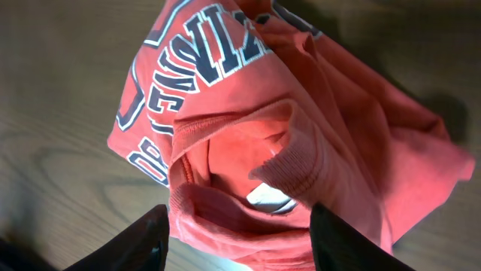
Is the red cloth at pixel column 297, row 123 within a radius of 21 mm around the gripper fingertips? Answer: Nope
